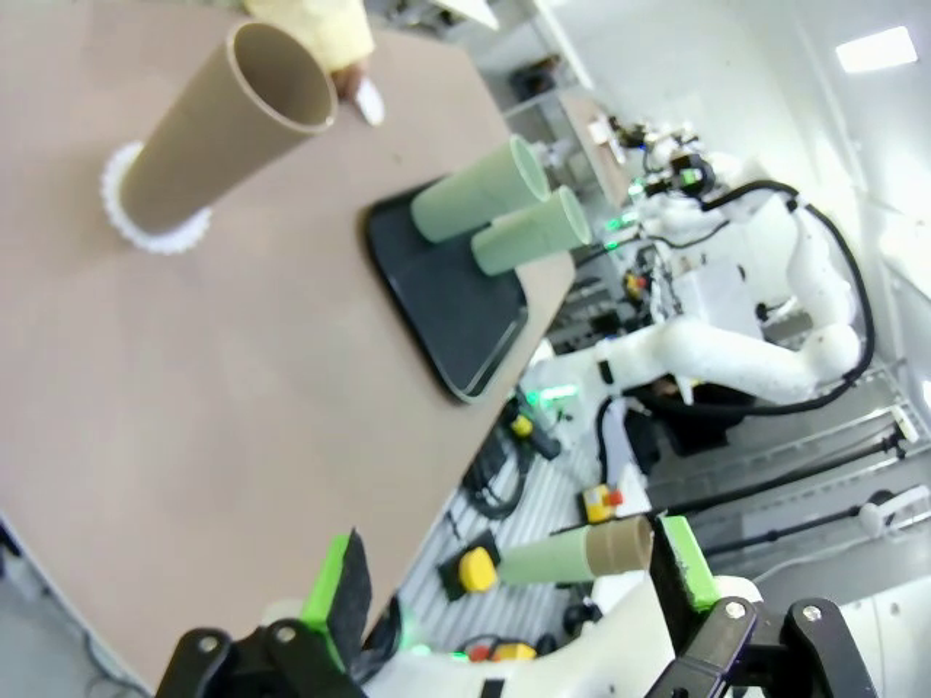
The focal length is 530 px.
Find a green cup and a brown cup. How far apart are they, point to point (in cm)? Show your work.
Green cup: pixel (505, 182), depth ~ 59.2 cm
Brown cup: pixel (208, 159), depth ~ 27.3 cm
Offset in the image plane ~ 21.6 cm
Depth offset = 59.2 - 27.3 = 31.9 cm
Distance = sqrt(offset in the image plane**2 + depth offset**2) = sqrt(21.6**2 + 31.9**2) = 38.5 cm
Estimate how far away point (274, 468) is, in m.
0.377
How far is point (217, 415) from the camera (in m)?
0.348
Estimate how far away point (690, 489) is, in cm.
391.9
